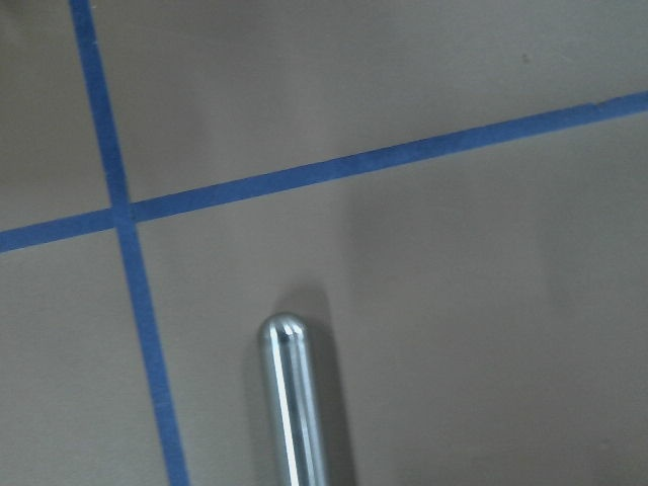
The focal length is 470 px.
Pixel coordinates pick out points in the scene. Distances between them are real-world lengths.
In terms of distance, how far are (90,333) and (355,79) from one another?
0.176m

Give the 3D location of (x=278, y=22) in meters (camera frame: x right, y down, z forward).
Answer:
(-0.022, -0.107, 0.225)

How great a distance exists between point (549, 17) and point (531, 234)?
10.5cm

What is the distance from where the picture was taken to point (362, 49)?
0.741 ft

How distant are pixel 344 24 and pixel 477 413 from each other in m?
0.198

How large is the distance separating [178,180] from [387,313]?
0.119m

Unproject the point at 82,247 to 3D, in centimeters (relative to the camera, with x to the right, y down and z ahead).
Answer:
(-11.6, 0.1, 22.6)

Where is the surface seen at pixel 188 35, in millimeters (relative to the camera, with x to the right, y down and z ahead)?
(-65, -100, 225)

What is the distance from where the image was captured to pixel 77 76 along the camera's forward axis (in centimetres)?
22.5

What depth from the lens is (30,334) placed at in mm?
226

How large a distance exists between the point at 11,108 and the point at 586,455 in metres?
0.324

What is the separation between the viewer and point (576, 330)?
22.8 centimetres

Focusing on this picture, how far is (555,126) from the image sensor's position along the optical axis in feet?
0.745

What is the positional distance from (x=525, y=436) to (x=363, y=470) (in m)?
0.080

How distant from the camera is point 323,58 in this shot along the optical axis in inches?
8.88

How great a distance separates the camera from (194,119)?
0.225 metres

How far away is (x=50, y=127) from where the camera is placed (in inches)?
8.85

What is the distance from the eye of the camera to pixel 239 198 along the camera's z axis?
0.742ft
